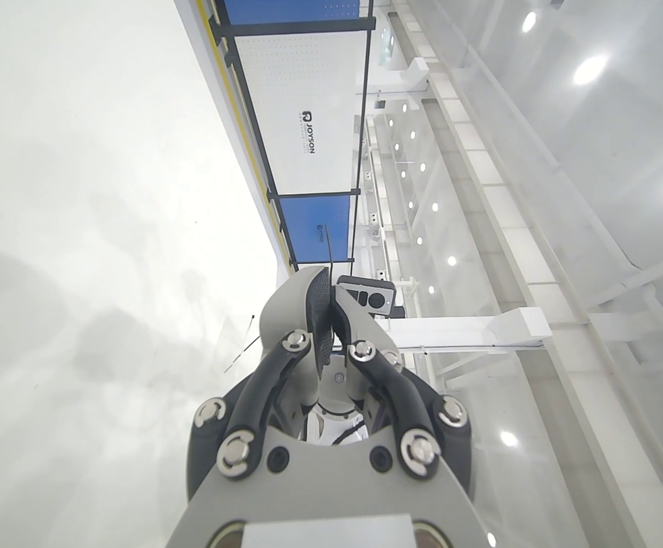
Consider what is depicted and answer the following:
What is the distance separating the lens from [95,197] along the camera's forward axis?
198 millimetres

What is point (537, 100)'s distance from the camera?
339.1cm

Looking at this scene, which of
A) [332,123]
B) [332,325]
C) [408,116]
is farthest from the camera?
[408,116]

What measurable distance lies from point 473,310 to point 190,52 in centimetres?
462.2

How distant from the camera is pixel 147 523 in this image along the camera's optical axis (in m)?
0.21

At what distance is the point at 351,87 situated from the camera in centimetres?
198.2

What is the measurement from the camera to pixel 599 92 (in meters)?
2.66

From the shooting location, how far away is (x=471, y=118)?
14.679ft

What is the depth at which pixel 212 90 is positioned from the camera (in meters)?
1.68

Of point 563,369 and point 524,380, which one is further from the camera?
point 524,380

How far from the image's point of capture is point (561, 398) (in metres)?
2.79

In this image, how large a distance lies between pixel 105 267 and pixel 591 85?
4.54 metres

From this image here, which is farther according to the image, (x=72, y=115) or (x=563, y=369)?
(x=563, y=369)

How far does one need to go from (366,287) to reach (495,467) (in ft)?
15.63

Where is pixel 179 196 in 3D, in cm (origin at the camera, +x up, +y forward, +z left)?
(9.6, 30.6, 19.1)

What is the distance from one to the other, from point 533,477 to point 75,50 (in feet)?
15.15

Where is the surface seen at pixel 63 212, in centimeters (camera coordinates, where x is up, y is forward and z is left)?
(4.4, 17.1, 19.1)
